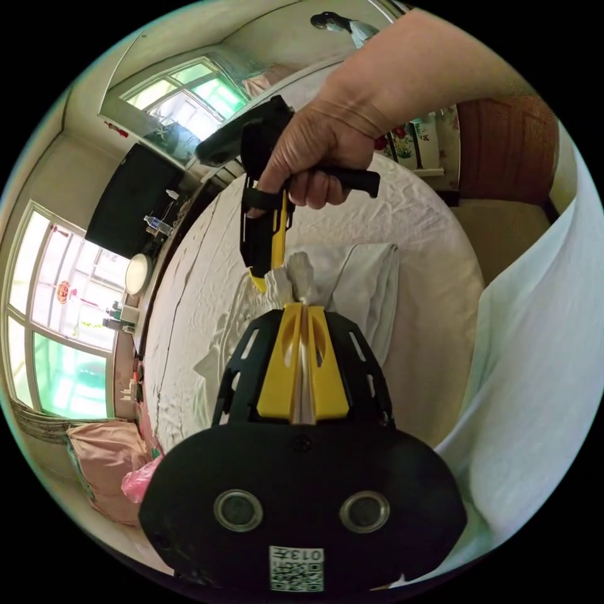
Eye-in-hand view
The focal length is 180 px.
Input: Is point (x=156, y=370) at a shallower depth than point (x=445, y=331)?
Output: No
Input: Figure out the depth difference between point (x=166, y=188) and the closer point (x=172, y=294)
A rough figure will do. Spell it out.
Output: Three hundred twenty-one millimetres
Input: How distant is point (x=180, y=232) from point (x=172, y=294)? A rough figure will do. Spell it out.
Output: Six hundred eighteen millimetres
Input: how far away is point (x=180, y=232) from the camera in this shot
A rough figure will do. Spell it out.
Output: Nine hundred eighty-six millimetres
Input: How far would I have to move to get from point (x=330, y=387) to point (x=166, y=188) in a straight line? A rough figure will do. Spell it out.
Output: One thousand seven hundred ninety-four millimetres
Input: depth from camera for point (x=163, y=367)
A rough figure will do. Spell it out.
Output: Five hundred forty-five millimetres
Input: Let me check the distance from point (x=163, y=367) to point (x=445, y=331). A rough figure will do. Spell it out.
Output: Eight hundred forty-one millimetres
